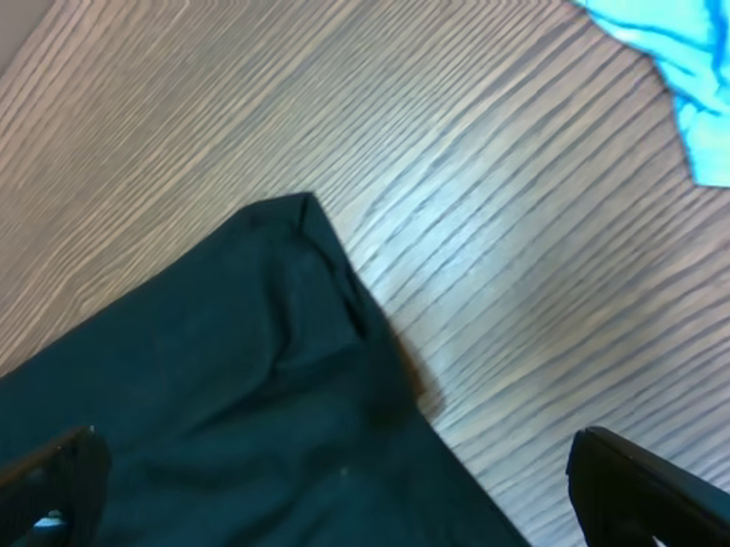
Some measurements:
Which is the far one, the spot at pixel (580, 458) or the spot at pixel (324, 395)?
Answer: the spot at pixel (324, 395)
Estimate the distance from the camera to the spot at pixel (406, 110). Roughly is fine.
Answer: 11 inches
What's the depth to the spot at pixel (370, 436)? Roughly is fine.
Answer: 11 inches
Say whether the spot at pixel (244, 252) sits closer to the lens than the spot at pixel (534, 22) does. Reply YES or NO.
Answer: NO
Say the depth of the spot at pixel (104, 145). Roughly is fine.
Answer: 12 inches
